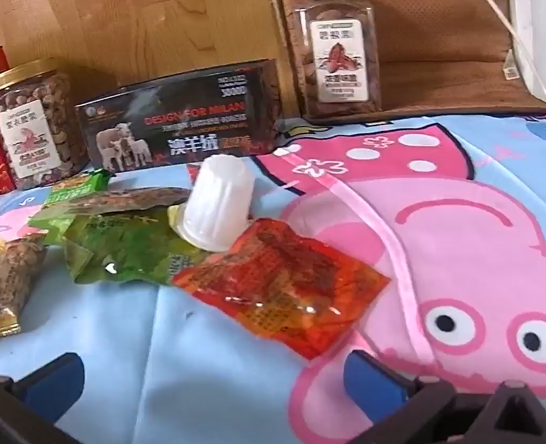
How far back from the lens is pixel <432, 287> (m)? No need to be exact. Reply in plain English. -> Pixel <432, 287> appears at a camera distance of 0.18 m.
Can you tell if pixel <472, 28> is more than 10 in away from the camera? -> Yes
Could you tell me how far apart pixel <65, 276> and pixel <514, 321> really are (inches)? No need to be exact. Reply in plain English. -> Straight-line distance, pixel <65, 276> to pixel <514, 321>: 10 in.
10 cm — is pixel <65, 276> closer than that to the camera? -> No
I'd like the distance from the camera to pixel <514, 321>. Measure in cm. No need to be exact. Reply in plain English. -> In camera coordinates, pixel <514, 321> has a depth of 15 cm.
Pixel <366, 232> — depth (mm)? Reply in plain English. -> Measured from the camera, pixel <366, 232> is 221 mm away.
